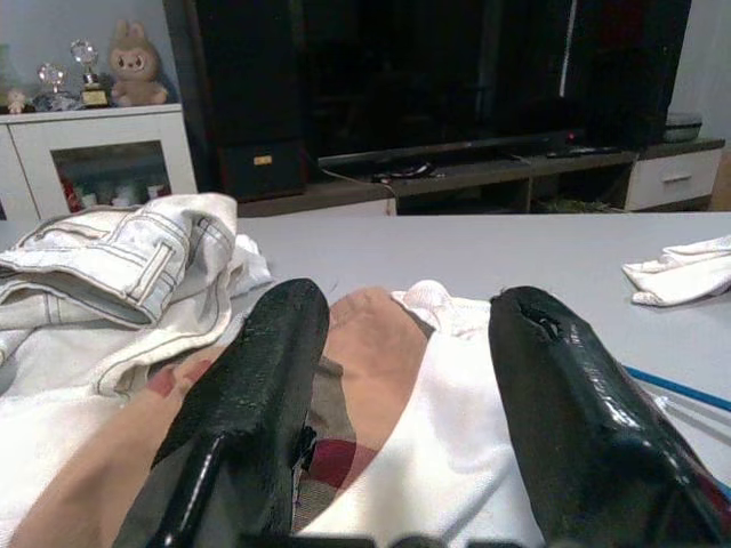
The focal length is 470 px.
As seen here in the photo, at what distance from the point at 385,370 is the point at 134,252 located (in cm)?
22.0

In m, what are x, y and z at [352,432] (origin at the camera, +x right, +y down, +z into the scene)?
(-0.006, 0.064, 0.185)

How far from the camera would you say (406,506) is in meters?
0.165

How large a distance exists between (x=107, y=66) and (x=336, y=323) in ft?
4.396

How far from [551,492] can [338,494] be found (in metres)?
0.113

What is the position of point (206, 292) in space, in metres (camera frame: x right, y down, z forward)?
(-0.137, 0.017, 0.394)

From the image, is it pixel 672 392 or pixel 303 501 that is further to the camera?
pixel 672 392

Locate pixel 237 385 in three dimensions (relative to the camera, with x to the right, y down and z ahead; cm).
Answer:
(-1.8, 1.6, 6.5)

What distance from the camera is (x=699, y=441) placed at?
24.9 cm

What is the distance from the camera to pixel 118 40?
1.229m

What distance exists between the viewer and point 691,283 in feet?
1.343

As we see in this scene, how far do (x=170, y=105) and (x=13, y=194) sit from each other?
0.396m

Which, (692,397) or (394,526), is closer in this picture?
(394,526)

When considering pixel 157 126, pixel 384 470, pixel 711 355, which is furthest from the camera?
pixel 157 126

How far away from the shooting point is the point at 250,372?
0.220ft

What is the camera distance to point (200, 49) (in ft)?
3.652

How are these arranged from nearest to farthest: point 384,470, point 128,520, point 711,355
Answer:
1. point 128,520
2. point 384,470
3. point 711,355

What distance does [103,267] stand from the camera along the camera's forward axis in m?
0.319

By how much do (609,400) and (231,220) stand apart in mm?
391

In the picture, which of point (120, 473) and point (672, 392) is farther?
point (672, 392)

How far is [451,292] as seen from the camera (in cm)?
45.0

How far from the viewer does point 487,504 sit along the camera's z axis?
0.171 meters

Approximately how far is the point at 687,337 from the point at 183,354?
0.383 m
